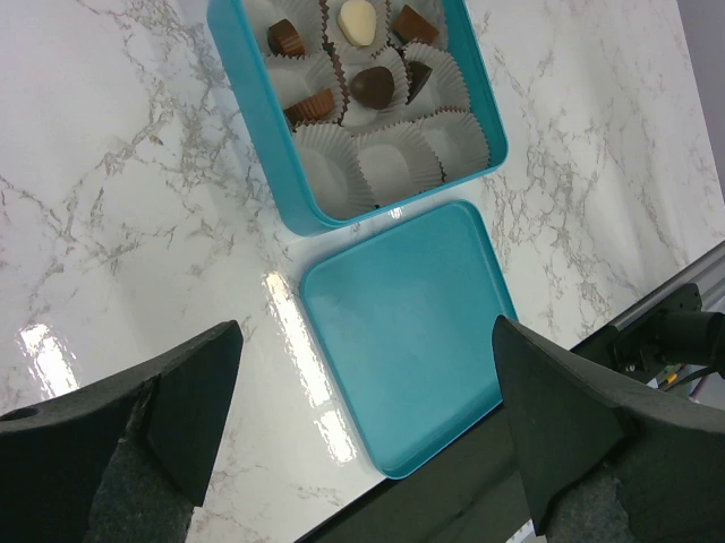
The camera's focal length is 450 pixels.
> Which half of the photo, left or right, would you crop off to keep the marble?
right
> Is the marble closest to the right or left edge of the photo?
left
